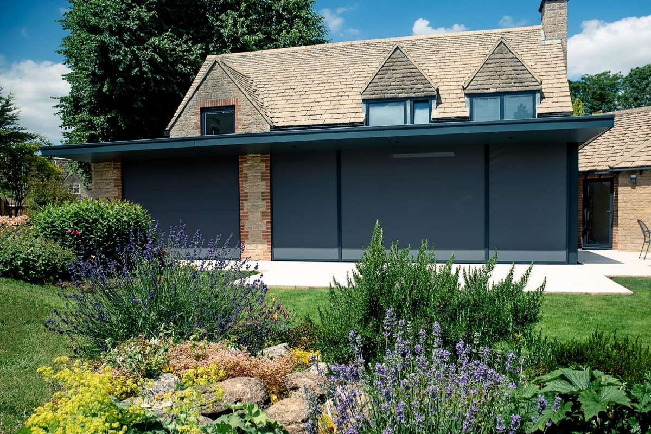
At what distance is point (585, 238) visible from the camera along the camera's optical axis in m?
16.5

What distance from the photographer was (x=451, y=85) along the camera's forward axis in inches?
536

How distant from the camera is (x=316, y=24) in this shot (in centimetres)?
2552

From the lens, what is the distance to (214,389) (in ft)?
8.59

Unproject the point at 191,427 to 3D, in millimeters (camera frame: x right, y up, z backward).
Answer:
(-648, -1019, -2182)

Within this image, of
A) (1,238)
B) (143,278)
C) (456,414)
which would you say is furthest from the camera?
(1,238)

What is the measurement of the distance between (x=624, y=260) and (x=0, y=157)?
113ft

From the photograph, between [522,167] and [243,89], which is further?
[243,89]

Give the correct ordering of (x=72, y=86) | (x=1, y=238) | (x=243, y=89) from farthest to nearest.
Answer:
(x=72, y=86) > (x=243, y=89) > (x=1, y=238)

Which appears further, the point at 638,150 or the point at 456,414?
the point at 638,150

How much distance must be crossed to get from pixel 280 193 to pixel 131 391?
1021 cm

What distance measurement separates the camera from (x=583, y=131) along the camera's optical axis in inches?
394

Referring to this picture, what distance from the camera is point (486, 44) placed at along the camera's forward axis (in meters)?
14.8

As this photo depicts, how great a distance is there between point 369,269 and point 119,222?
778 cm

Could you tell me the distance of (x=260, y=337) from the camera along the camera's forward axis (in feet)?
13.5

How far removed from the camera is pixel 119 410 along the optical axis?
2330 millimetres

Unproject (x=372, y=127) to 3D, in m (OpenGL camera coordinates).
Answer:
(1.11, 2.13, -10.69)

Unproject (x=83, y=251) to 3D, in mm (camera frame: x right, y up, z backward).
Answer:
(-5008, -723, -9305)

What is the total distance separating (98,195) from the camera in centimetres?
1459

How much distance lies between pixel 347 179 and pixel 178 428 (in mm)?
10966

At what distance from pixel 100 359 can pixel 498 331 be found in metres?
3.15

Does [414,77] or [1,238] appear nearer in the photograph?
[1,238]

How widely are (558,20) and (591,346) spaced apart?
14434mm
